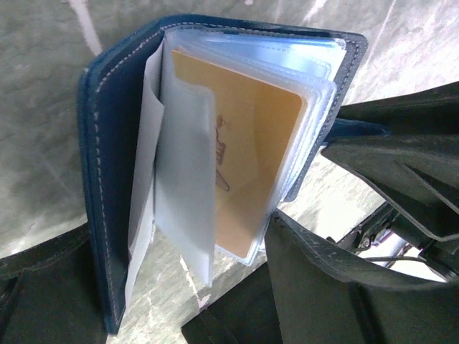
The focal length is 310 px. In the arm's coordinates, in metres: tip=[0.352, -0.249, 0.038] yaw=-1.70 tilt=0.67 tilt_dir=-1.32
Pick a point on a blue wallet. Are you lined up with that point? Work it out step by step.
Blue wallet: pixel (114, 80)
Going straight down, the gripper lands at: (196, 210)
Gap right in the image ≈ -0.031 m
Gap up in the image ≈ 0.073 m
Image right, in the arm's axes = (cos(yaw), sin(yaw)) = (cos(-1.70), sin(-1.70)) = (-0.129, -0.992)
Image up, in the arm's axes = (-sin(yaw), cos(yaw)) = (0.992, -0.129)
Move = gap right × image right + gap up × image up = -0.031 × (-0.129, -0.992) + 0.073 × (0.992, -0.129) = (0.076, 0.021) m
Goal = tip + move = (0.352, -0.249) + (0.076, 0.021) = (0.428, -0.228) m
Distance to move = √(0.076² + 0.021²) = 0.079 m
Lined up (within 0.02 m)? 0.079 ≥ 0.02, so no
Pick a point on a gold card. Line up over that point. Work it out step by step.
Gold card: pixel (259, 109)
Going straight down, the gripper lands at: (196, 210)
Gap right in the image ≈ 0.008 m
Gap up in the image ≈ 0.061 m
Image right, in the arm's axes = (cos(yaw), sin(yaw)) = (cos(-1.70), sin(-1.70)) = (-0.129, -0.992)
Image up, in the arm's axes = (-sin(yaw), cos(yaw)) = (0.992, -0.129)
Move = gap right × image right + gap up × image up = 0.008 × (-0.129, -0.992) + 0.061 × (0.992, -0.129) = (0.059, -0.016) m
Goal = tip + move = (0.352, -0.249) + (0.059, -0.016) = (0.411, -0.265) m
Distance to move = √(0.059² + (-0.016)²) = 0.061 m
Lined up already (within 0.02 m)? 0.061 ≥ 0.02, so no
